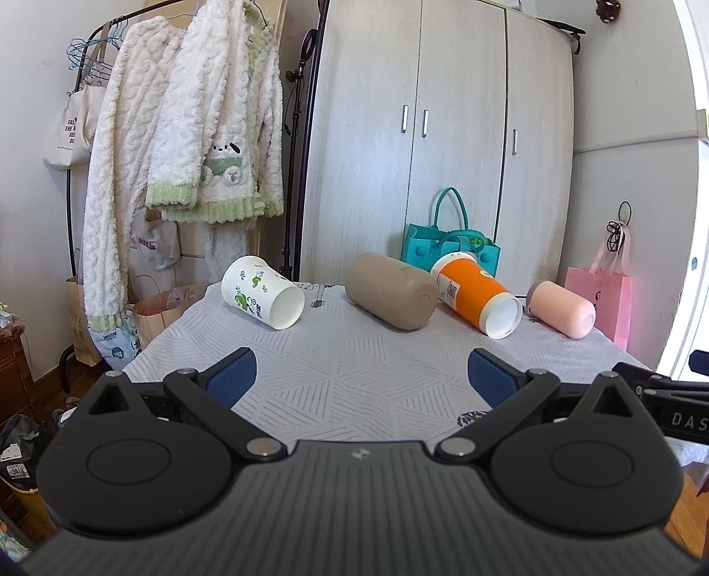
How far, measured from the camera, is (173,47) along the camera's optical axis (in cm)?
67.8

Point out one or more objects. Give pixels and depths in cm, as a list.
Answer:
- orange paper cup (477,294): 39.9 cm
- tan bottle (392,290): 37.5 cm
- pink bottle (563,307): 41.0 cm
- table (354,380): 27.6 cm

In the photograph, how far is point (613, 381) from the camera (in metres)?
0.075

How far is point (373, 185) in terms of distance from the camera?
1077mm

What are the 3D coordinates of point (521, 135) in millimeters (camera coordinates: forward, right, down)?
(1065, 617, -521)

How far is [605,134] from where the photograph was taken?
2.962 feet

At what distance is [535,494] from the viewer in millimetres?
42

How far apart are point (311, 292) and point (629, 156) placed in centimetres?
112.2

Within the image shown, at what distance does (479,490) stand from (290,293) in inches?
12.63

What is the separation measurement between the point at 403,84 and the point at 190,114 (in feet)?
2.388

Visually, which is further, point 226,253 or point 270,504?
point 226,253

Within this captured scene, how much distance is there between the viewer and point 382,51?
0.955 metres

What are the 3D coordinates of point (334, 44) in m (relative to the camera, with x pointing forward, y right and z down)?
(0.934, -0.079, -0.781)

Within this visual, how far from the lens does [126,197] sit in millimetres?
730

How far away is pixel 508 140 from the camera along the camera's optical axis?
3.498ft

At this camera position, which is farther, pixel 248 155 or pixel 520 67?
pixel 520 67

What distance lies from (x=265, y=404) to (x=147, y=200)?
592 mm

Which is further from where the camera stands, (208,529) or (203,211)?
(203,211)
